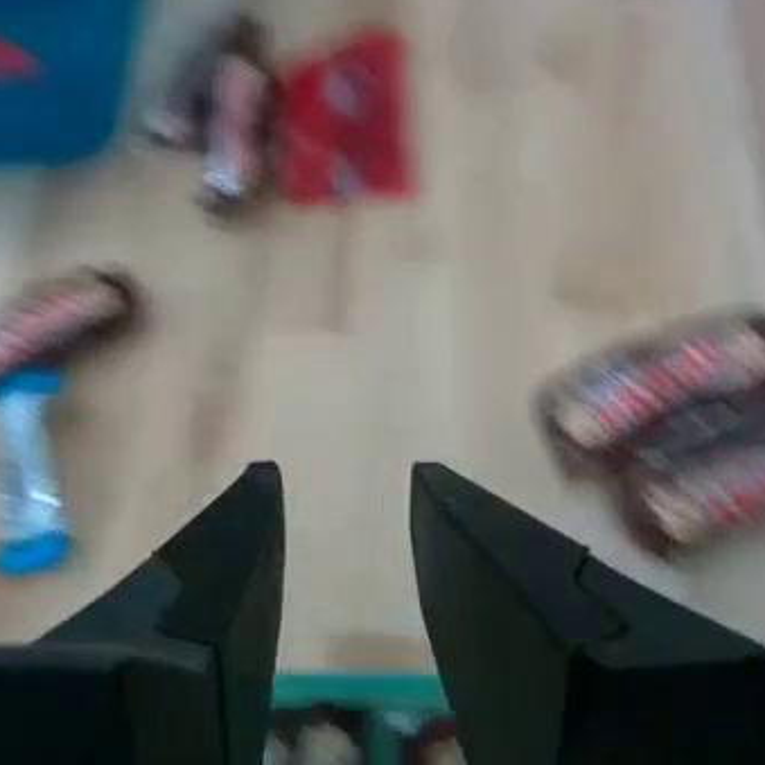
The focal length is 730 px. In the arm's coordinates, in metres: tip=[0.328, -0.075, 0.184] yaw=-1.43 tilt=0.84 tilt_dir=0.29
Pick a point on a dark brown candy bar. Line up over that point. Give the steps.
Dark brown candy bar: pixel (723, 359)
Going straight down, the gripper lands at: (399, 644)
Offset right in the image ≈ 0.128 m
Offset up in the image ≈ 0.093 m
Image right, in the arm's axes = (cos(yaw), sin(yaw)) = (cos(-1.43), sin(-1.43)) = (0.140, -0.990)
Image up, in the arm's axes = (-sin(yaw), cos(yaw)) = (0.990, 0.140)
Move = offset right × image right + offset up × image up = 0.128 × (0.140, -0.990) + 0.093 × (0.990, 0.140) = (0.110, -0.114) m
Target = tip + move = (0.328, -0.075) + (0.110, -0.114) = (0.438, -0.189) m
Length of the move = √(0.110² + (-0.114)²) = 0.158 m
Lined up before moving (within 0.02 m)? 0.158 ≥ 0.02, so no
